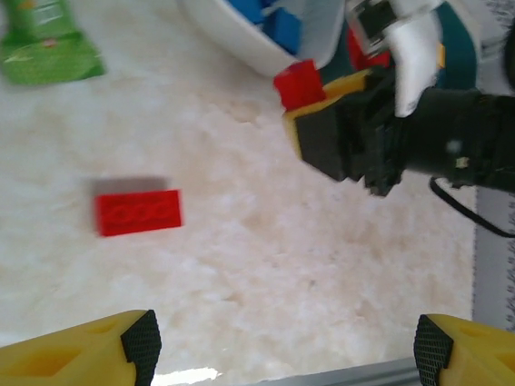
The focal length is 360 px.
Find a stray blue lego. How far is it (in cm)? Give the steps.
Location: (282, 27)
Opposite edges: (268, 16), (299, 40)
Span in pixels = √((299 - 268)² + (40 - 16)²) = 39 px
Physical span ≈ 4.2 cm
Depth = focal length · physical span / span in pixels = 360 · 4.2 / 39 = 38.8 cm
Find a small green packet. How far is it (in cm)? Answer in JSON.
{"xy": [45, 50], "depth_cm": 25.0}
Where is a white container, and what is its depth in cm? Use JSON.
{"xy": [318, 3], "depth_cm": 41.5}
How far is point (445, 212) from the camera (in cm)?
65.5
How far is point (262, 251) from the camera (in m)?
0.382
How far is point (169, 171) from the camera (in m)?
0.319
